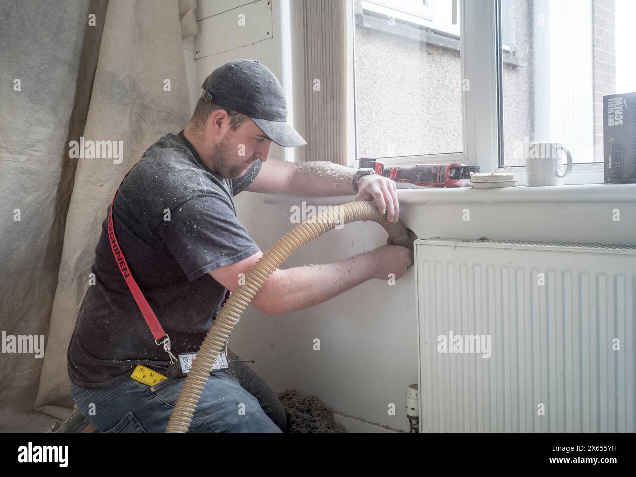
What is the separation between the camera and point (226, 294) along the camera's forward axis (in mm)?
1391

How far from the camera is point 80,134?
189cm

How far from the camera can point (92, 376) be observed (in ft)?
4.17

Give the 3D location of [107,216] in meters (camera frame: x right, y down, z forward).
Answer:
(-0.55, -0.06, 1.32)

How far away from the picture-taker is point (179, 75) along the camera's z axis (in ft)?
6.46

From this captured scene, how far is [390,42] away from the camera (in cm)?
174

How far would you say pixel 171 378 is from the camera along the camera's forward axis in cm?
123

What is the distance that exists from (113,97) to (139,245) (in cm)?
86

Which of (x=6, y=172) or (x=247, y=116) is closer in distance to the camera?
(x=247, y=116)

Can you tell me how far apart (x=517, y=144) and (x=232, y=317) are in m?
0.97

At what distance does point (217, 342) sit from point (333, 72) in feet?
3.35

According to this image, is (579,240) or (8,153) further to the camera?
(8,153)

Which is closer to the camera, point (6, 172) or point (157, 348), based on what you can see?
point (157, 348)

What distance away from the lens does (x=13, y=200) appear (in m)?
1.73

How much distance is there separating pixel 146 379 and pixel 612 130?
1259 millimetres

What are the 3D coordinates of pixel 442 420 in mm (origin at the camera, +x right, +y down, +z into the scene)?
(327, 476, 1317)

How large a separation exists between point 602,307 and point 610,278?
63 mm

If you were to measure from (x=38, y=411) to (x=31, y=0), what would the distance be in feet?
4.84

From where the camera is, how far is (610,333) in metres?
1.02

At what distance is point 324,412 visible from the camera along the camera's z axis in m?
1.71

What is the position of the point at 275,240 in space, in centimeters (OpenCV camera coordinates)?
(-16, 1, 188)
